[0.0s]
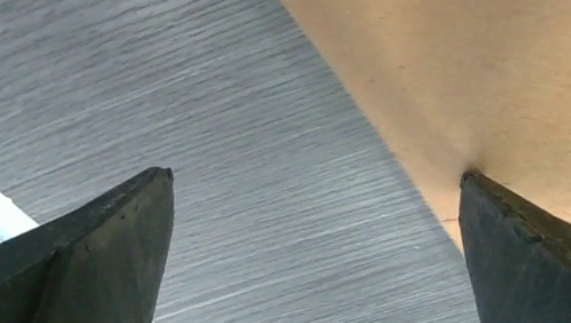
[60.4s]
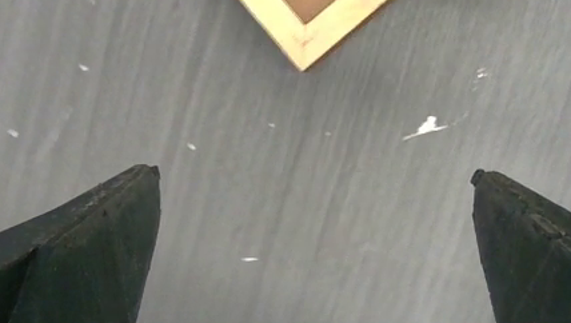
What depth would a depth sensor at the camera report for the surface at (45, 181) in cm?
33.4 cm.

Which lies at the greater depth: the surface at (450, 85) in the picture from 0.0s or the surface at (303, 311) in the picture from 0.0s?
The surface at (303, 311) in the picture from 0.0s.

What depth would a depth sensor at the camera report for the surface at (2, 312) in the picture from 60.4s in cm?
8.2 cm.

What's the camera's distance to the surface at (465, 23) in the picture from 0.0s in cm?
12.9 cm.

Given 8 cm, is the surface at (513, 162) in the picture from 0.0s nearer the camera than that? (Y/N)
N.

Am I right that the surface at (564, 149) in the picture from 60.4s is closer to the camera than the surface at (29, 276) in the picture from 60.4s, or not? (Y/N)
N.

